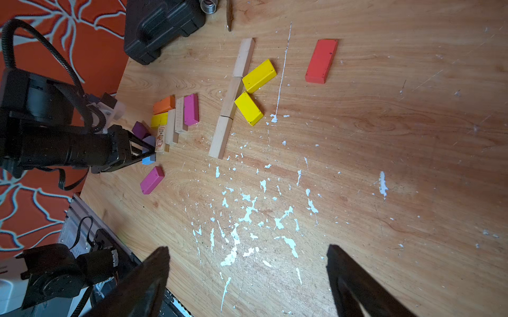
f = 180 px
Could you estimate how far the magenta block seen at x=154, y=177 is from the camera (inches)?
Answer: 16in
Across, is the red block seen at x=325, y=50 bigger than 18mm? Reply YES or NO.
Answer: YES
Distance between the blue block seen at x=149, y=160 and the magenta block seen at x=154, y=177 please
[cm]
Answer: 5cm
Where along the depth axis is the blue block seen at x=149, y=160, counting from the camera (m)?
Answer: 0.43m
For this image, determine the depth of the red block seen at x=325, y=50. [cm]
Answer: 28cm
